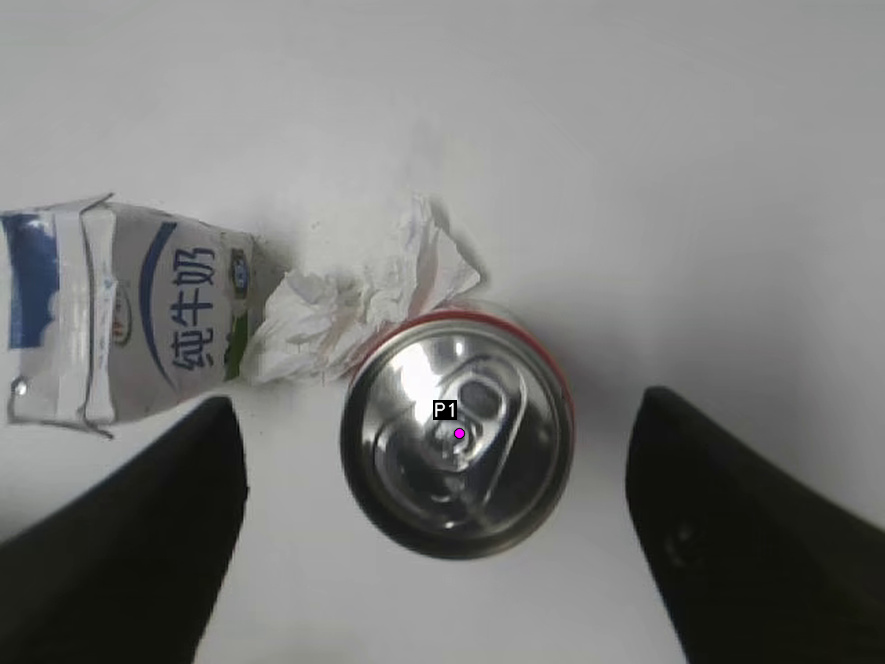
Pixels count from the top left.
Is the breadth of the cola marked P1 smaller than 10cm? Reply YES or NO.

YES.

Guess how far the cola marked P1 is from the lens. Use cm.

15.4cm.

